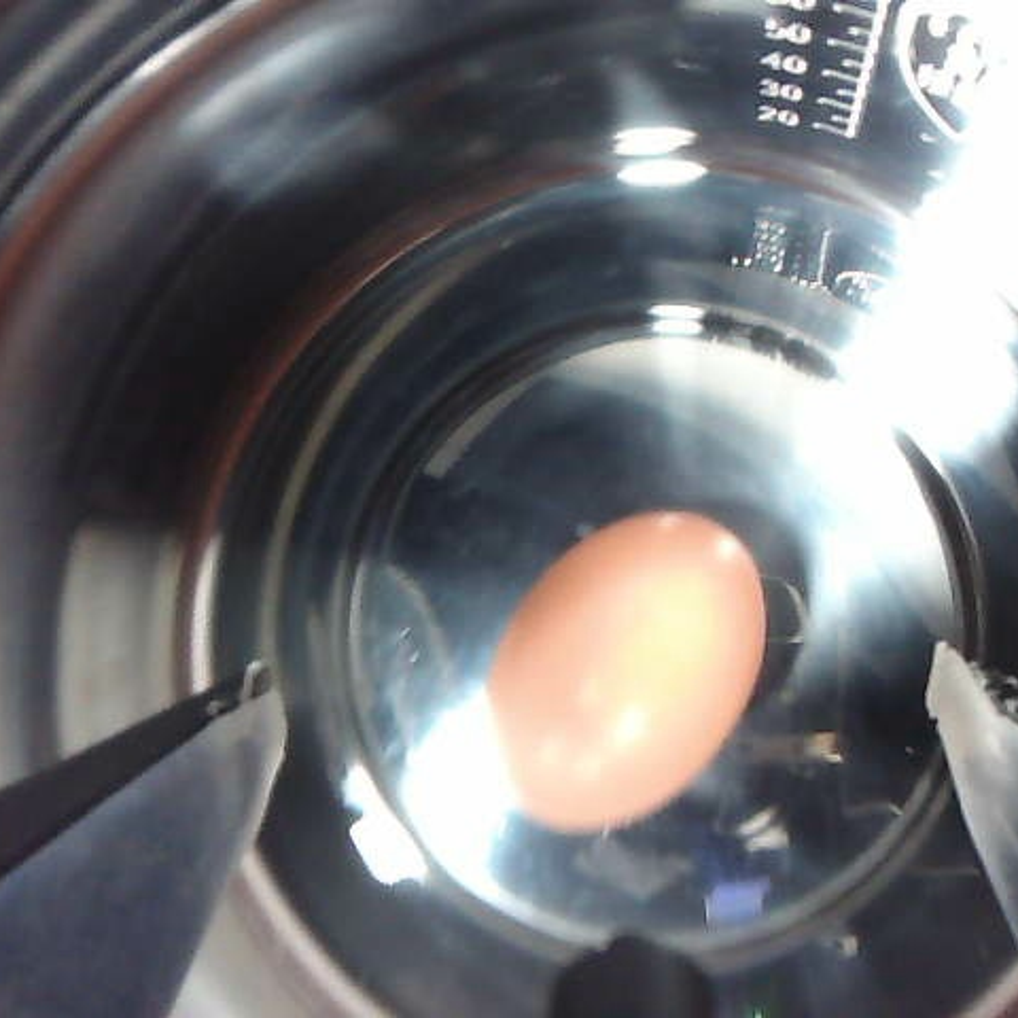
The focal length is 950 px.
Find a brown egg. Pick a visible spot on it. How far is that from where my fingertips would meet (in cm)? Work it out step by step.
Where the fingertips would meet: pixel (616, 690), depth ≈ 13.4 cm
Brown egg: pixel (626, 667), depth ≈ 15.4 cm
Forward = object depth - fingertip depth = 15.4 - 13.4 = 2.0 cm
Right of the fingertips ≈ 0.2 cm
Down from the fingertips ≈ 0.0 cm
Straight-line distance = sqrt(forward^2 + right^2 + down^2) = sqrt(2.0^2 + 0.2^2 + 0.0^2) = 2.0 cm
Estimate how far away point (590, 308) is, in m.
0.21
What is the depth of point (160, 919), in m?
0.10
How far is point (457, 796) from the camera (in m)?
0.20
